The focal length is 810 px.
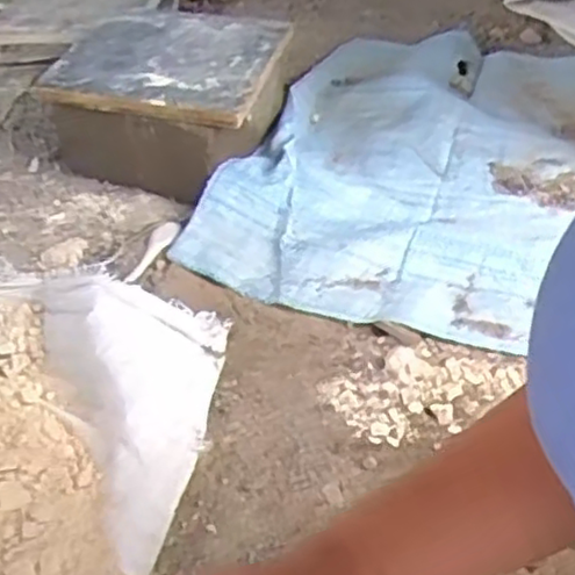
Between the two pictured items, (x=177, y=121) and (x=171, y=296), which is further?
(x=177, y=121)

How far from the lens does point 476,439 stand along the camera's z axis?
1.220 feet

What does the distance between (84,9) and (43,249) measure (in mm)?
481

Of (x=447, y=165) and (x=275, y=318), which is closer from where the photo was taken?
(x=275, y=318)

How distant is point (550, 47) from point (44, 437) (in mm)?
946

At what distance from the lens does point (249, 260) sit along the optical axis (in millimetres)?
858

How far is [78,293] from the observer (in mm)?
735

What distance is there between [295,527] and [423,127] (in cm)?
57.5

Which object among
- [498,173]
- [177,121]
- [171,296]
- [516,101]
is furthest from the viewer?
[516,101]

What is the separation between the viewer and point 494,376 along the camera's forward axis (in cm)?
72.3

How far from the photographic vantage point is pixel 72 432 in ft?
2.214

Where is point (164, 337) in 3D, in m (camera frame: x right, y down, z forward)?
(-0.110, 0.045, 0.725)

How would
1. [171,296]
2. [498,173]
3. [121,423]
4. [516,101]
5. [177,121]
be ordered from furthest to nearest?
[516,101] > [498,173] > [177,121] > [171,296] > [121,423]

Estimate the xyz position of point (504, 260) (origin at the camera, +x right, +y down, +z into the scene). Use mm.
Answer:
(222, -27, 826)

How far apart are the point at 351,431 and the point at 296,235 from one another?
25.4 centimetres

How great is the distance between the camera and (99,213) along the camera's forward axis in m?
0.910

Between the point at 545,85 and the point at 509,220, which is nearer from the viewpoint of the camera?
the point at 509,220

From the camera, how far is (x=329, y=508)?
2.086ft

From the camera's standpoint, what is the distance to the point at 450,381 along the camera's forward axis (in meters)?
0.721

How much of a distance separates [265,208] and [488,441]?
54.5 cm

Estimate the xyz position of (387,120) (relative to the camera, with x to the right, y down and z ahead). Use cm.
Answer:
(12.7, -21.3, 103.5)

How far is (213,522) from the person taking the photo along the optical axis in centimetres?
62.5

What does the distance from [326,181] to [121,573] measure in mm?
511
